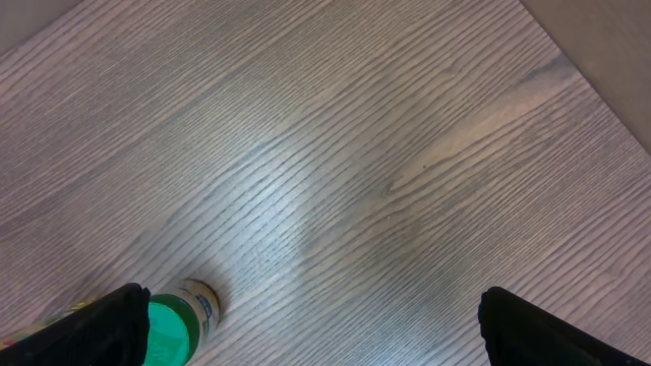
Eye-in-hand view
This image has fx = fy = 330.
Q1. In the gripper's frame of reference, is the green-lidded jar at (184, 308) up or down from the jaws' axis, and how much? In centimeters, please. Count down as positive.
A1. 13.9

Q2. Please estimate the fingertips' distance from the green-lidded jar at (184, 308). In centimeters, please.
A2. 22.4

